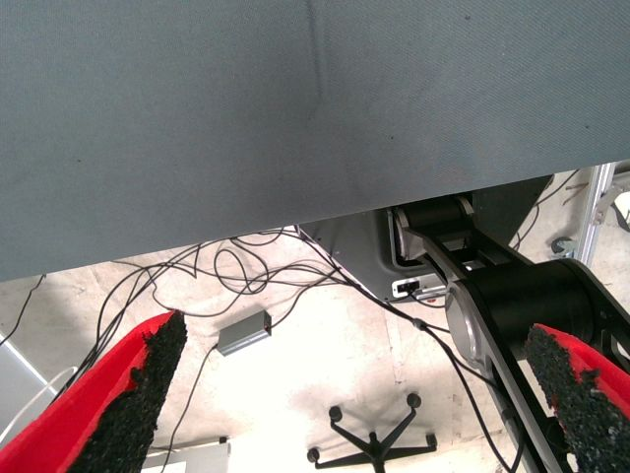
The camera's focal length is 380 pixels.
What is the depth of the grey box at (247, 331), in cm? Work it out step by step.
Real size ≈ 22.5 cm
Endpoints: (218, 344), (270, 321)
Size in the image = √((270 − 218)² + (344 − 321)²) = 57 px
Depth = focal length × real size ÷ size in the image = 380 × 22.5 ÷ 57 = 150.0 cm
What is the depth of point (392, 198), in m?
0.221
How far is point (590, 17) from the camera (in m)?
0.179
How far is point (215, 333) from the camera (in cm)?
149.1
